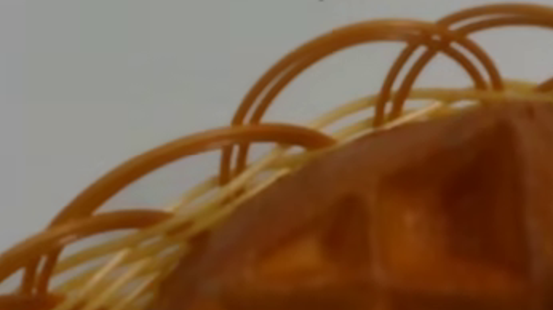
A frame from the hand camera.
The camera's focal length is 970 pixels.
- the basket near column 358, row 40 ahead of fingertips along the gripper's pointing direction: 11.2 cm
- side shift to align with the basket near column 358, row 40: Right: 2.6 cm
